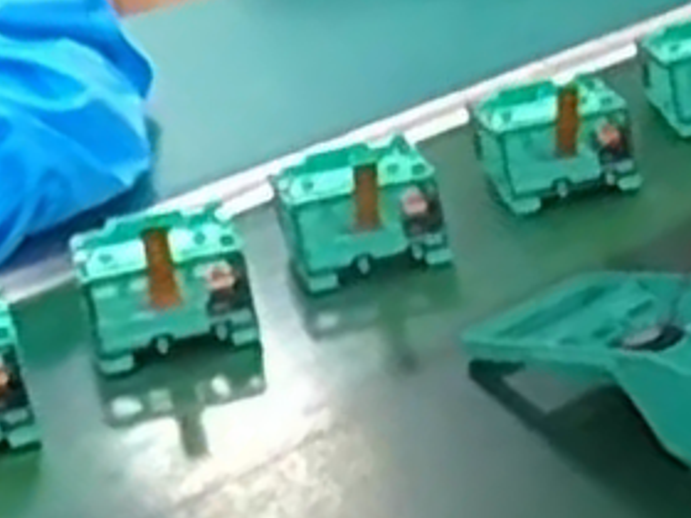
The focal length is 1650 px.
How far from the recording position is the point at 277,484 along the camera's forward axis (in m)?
0.667

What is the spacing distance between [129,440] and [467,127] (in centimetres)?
26.7

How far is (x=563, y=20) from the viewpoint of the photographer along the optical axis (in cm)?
119.4

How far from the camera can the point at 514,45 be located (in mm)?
1197

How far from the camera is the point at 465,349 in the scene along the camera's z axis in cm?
73.1

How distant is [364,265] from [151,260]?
0.103 meters

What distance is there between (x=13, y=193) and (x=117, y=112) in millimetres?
105

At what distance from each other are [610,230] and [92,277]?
0.267m

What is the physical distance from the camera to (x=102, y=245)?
2.550 ft

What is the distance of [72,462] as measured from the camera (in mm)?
698

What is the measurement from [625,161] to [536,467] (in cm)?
24.4

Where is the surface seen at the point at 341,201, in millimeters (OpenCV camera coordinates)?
(-1, -28, 800)

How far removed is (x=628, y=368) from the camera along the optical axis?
0.628 metres

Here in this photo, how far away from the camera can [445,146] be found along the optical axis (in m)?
0.858

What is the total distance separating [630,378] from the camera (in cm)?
62.8

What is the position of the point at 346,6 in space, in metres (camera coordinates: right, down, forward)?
(0.002, -0.182, 1.199)

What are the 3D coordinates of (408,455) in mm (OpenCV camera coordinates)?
(26, 81, 685)

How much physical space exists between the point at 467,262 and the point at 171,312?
146 millimetres
